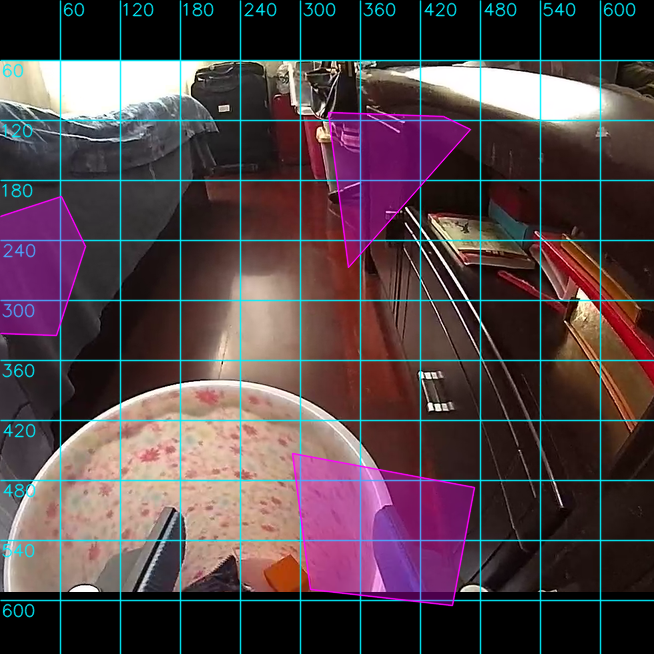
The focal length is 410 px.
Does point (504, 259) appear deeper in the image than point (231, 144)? No
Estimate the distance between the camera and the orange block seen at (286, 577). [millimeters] ~347 mm
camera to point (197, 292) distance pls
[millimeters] ~1239 mm
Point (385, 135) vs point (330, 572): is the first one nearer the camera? No
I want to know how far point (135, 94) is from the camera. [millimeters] ~2308 mm
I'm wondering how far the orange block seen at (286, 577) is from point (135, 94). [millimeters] ~3010 mm
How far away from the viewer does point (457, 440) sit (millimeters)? ~493 mm
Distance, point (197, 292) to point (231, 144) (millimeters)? ~1488 mm
